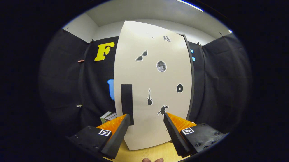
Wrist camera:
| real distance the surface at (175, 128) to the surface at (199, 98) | 0.918 metres |
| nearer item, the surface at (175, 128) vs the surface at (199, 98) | the surface at (175, 128) |
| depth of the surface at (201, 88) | 0.731 metres |
